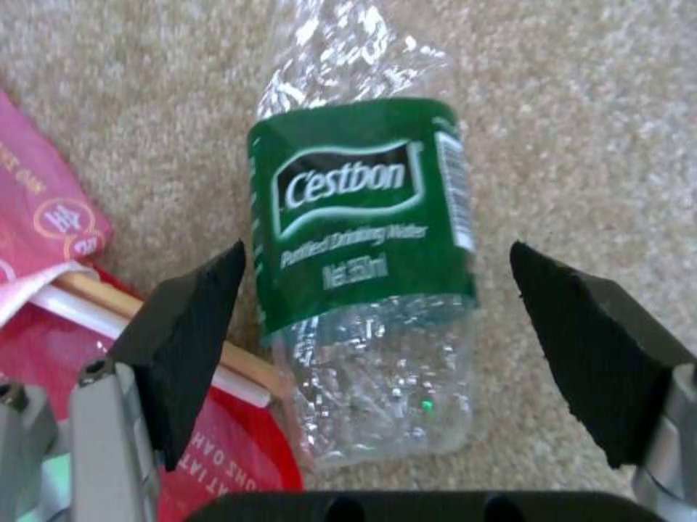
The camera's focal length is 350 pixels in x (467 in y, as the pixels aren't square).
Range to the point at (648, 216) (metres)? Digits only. 0.137
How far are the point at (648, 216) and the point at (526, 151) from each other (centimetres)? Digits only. 5.1
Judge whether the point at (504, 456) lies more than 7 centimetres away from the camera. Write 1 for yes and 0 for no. 1
